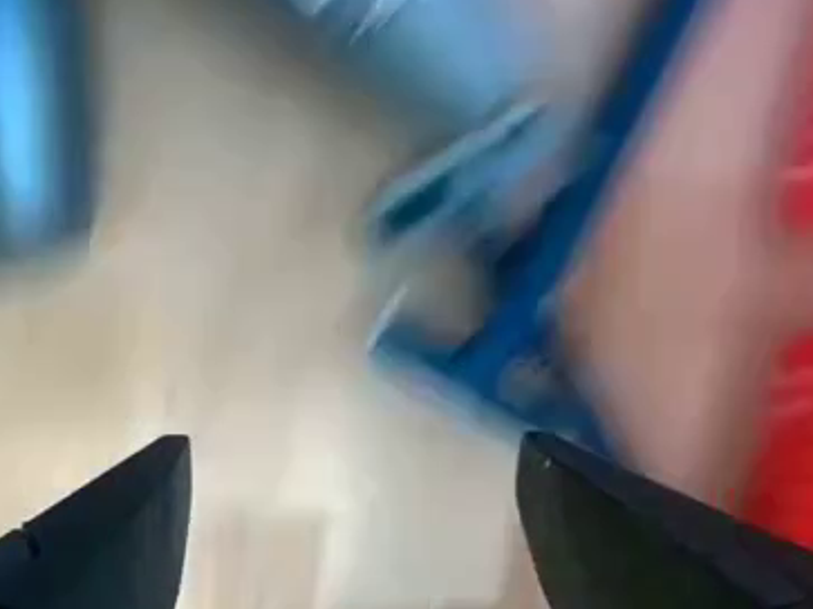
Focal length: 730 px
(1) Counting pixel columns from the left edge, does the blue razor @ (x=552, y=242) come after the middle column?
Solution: yes
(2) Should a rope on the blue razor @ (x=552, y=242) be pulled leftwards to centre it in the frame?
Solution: yes
